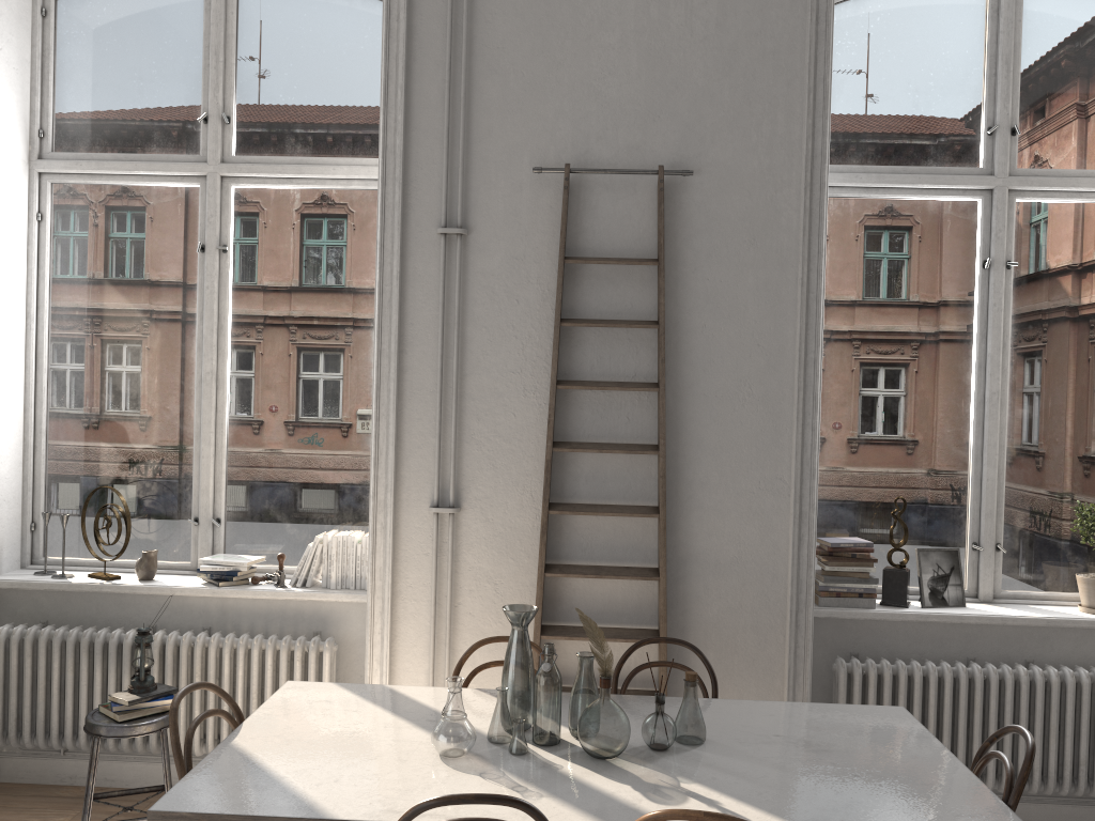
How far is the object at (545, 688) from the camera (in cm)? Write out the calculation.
Edges: (549, 642), (546, 746)
Actual size ~ 31.6 cm
Size in pixels = sqrt((549 - 546)**2 + (746 - 642)**2) = 104 px
Focal length ~ 950 px
Depth = focal length * actual size / size in pixels = 950 * 31.6 / 104 = 288.7 cm
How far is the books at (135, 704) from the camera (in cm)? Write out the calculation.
Edges: (108, 703), (173, 697)
Actual size ~ 26.6 cm
Size in pixels = sqrt((173 - 108)**2 + (703 - 697)**2) = 65 px
Depth = focal length * actual size / size in pixels = 950 * 26.6 / 65 = 388.8 cm
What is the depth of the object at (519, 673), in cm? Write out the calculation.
Edges: (518, 603), (516, 723)
Actual size ~ 37.8 cm
Size in pixels = sqrt((518 - 516)**2 + (723 - 603)**2) = 120 px
Depth = focal length * actual size / size in pixels = 950 * 37.8 / 120 = 299.2 cm
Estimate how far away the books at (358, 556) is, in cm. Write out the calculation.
Edges: (360, 530), (359, 589)
Actual size ~ 27.1 cm
Size in pixels = sqrt((360 - 359)**2 + (589 - 530)**2) = 59 px
Depth = focal length * actual size / size in pixels = 950 * 27.1 / 59 = 436.4 cm
